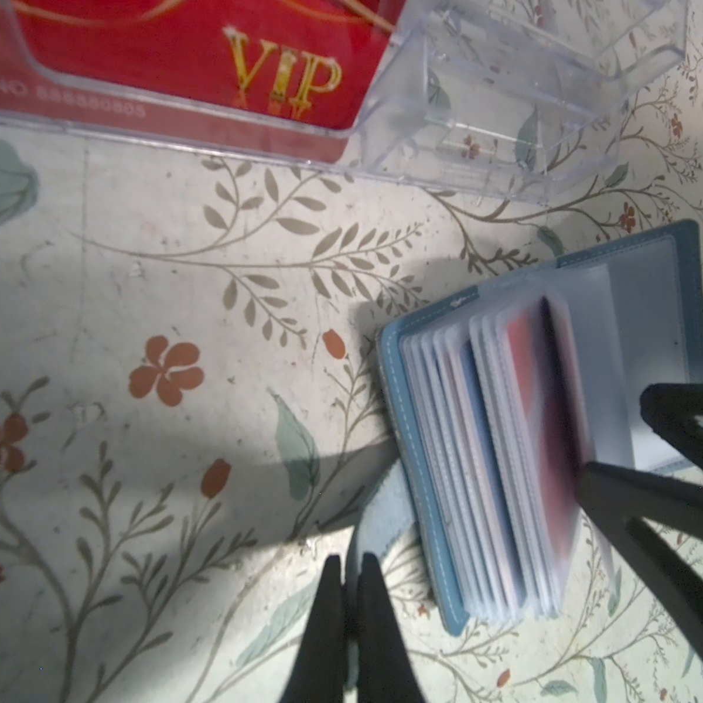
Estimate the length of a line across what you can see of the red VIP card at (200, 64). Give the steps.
Actual span: about 7.2 cm
Edge pixels: (41, 64), (378, 64)
Span in the image = 378 - 41 = 337 px
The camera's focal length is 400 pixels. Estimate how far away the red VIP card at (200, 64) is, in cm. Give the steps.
Depth = focal length * actual span / span in the image = 400 * 7.2 / 337 = 8.5 cm
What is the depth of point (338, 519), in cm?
12.4
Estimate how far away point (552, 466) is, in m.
0.124
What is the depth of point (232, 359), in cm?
10.8
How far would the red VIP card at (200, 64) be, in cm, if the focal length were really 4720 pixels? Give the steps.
Depth = focal length * actual span / span in the image = 4720 * 7.2 / 337 = 100.8 cm
